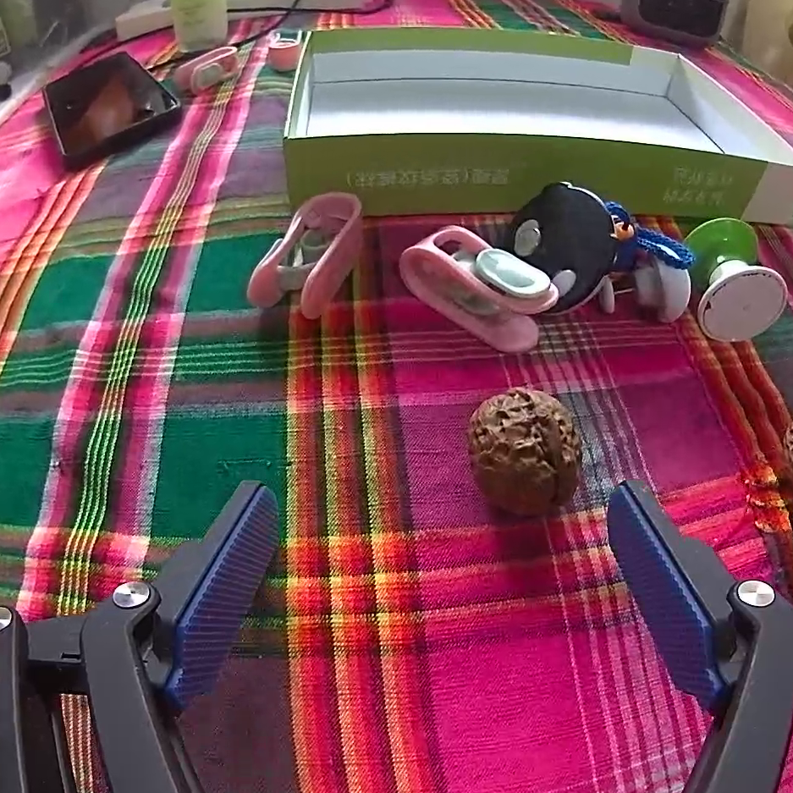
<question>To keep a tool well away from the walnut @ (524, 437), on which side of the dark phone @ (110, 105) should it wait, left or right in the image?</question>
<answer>left</answer>
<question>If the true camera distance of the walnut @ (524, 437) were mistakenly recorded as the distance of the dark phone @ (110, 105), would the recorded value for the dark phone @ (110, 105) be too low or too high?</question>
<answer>too low</answer>
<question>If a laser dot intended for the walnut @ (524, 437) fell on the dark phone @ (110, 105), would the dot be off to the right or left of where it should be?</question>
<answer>left</answer>
